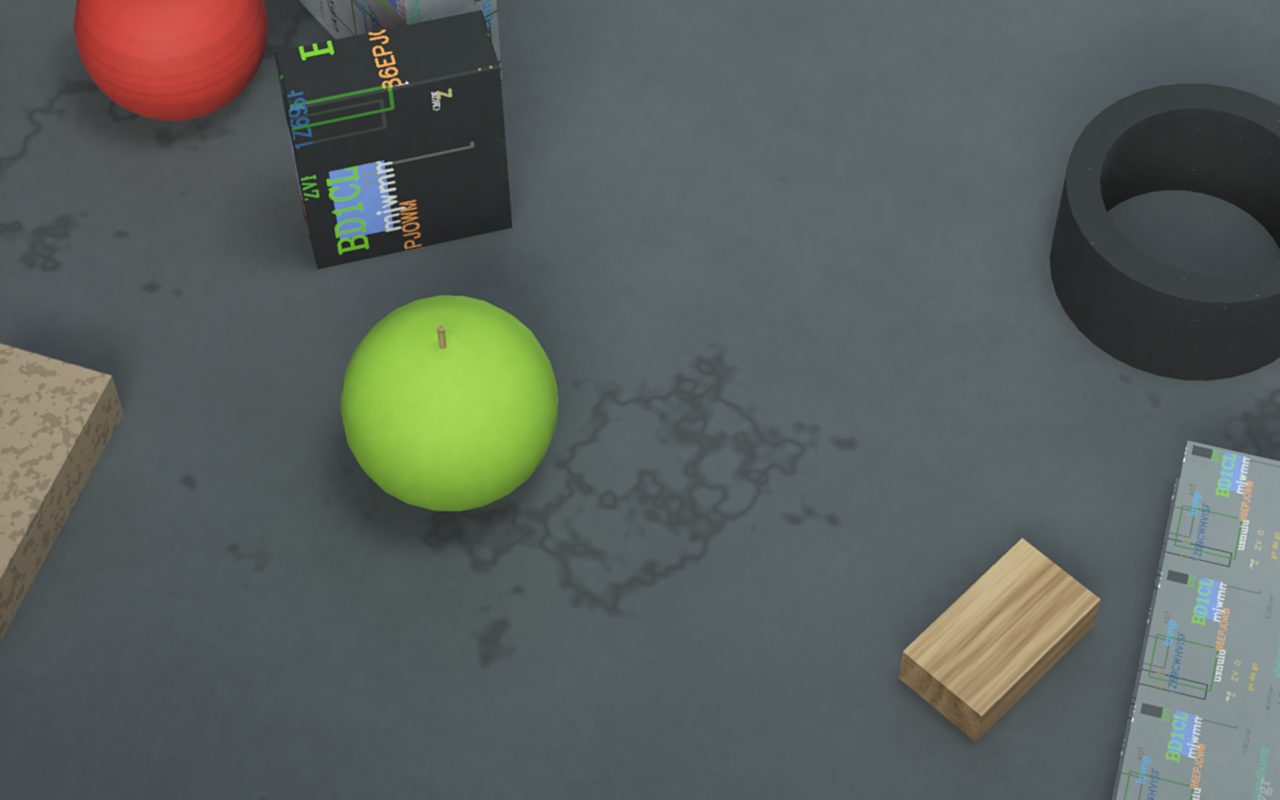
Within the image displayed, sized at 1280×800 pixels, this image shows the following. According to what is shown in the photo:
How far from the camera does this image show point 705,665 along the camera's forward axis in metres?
0.890

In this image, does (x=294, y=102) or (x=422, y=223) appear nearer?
(x=294, y=102)

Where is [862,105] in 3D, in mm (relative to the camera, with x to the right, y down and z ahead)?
(87, -115, 1027)

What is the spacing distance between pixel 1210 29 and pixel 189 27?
401 mm

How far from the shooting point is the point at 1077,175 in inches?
37.23

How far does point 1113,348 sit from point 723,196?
15.9 centimetres

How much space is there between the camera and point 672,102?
1029 millimetres

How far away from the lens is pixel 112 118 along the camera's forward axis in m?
1.026

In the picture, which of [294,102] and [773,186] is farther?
[773,186]

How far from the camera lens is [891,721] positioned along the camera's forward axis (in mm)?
878

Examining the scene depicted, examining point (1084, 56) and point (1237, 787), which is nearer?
point (1237, 787)

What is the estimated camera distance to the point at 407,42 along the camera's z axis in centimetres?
92.4

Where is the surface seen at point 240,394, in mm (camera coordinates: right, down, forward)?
(-145, -2, 953)

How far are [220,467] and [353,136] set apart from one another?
127 millimetres

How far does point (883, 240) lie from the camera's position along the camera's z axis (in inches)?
38.98

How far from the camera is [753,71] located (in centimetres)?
103.7
